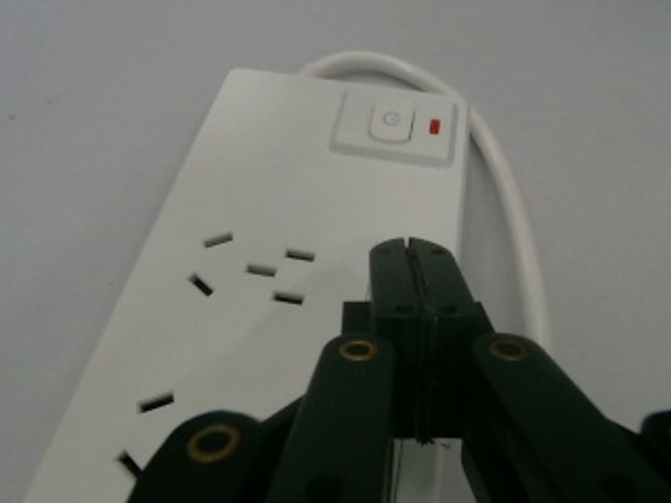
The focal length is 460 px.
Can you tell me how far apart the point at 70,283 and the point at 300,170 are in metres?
0.083

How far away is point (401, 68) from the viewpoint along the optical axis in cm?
18.5

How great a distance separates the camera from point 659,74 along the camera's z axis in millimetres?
188

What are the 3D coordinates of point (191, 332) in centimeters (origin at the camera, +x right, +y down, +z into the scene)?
(-3.5, 2.0, 11.4)

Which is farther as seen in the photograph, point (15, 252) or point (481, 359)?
point (15, 252)

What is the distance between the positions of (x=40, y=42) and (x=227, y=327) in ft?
0.589

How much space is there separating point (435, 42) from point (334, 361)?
0.585 ft

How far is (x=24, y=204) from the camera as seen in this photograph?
0.165 metres

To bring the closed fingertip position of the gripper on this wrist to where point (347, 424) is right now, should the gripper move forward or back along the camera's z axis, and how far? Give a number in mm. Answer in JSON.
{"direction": "back", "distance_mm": 56}

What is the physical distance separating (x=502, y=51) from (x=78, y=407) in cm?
20.4

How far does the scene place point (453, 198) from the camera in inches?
5.19

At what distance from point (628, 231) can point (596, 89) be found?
0.071m

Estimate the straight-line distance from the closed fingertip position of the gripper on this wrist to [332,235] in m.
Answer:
0.024

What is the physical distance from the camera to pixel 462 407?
0.250 ft

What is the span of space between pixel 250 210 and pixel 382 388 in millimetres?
81

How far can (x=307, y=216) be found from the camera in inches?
5.10

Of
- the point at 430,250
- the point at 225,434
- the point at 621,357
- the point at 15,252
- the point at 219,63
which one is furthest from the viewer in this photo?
the point at 219,63

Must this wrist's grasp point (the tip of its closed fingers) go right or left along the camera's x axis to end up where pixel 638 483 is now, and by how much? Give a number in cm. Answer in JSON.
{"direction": "right", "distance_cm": 1.7}

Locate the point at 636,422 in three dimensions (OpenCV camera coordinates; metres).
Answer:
(0.084, 0.048, 0.122)

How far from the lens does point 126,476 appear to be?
9.9 centimetres

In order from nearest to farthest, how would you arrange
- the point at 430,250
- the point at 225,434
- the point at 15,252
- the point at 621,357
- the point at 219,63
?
the point at 225,434 → the point at 430,250 → the point at 621,357 → the point at 15,252 → the point at 219,63

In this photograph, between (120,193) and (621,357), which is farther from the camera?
(120,193)

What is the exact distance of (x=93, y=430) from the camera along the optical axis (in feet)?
0.339

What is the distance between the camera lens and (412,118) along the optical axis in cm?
14.4

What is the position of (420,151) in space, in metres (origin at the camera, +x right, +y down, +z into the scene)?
(0.026, -0.030, 0.138)

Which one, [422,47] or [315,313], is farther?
[422,47]

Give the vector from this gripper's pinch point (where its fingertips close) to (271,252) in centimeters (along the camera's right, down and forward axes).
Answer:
(-3.3, -0.7, 1.1)
